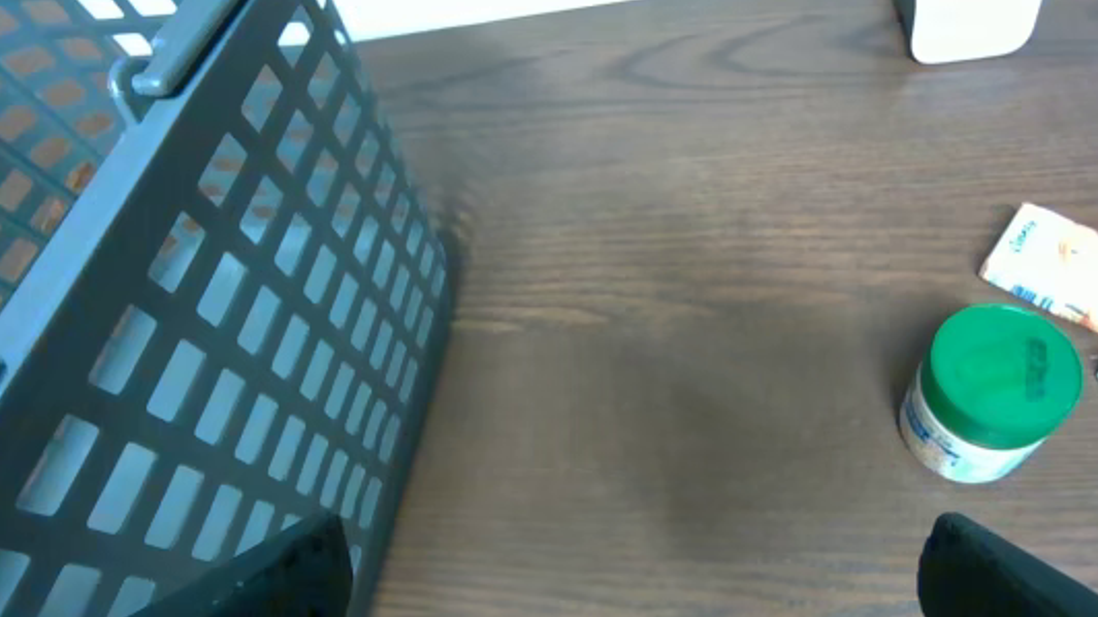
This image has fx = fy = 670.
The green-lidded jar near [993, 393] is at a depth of 12 inches.
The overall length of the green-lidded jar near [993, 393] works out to 4 inches.
